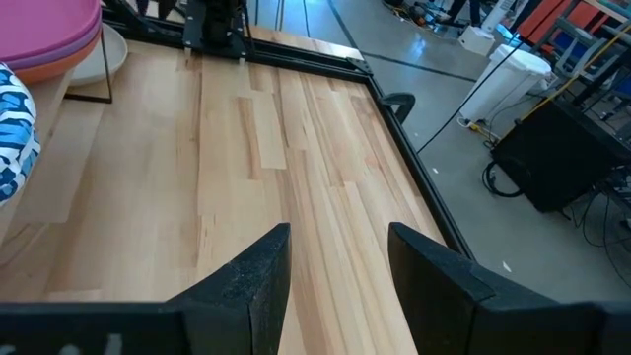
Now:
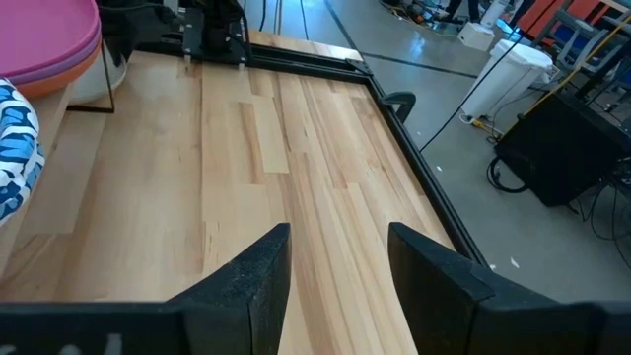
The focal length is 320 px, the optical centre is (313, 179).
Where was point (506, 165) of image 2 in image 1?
[501, 169]
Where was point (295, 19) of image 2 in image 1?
[297, 15]
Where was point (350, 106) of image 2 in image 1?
[349, 105]
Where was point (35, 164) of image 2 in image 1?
[31, 151]
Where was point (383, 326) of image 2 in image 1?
[375, 326]
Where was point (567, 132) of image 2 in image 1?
[563, 139]
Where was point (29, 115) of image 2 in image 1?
[26, 101]
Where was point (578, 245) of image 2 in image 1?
[569, 250]
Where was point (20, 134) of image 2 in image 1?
[16, 120]
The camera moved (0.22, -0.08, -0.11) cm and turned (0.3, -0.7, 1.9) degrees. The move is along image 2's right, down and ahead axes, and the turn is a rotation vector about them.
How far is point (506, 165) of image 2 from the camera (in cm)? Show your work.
Same point in image 1: (501, 169)
Lens distortion: small
Without the rotation = (501, 169) rotated by (-0.3, 0.7, -1.9) degrees = (506, 164)
Shift in y = 164 - 165 = -1 px, too small to triangulate
Depth by eye ≈ 239.4 cm
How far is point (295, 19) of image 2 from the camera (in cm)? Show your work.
Same point in image 1: (297, 15)
Lens distortion: small
Without the rotation = (297, 15) rotated by (-0.3, 0.7, -1.9) degrees = (296, 18)
Shift in x = 296 - 295 = 1 px, too small to triangulate
Depth by eye ≈ 315.4 cm
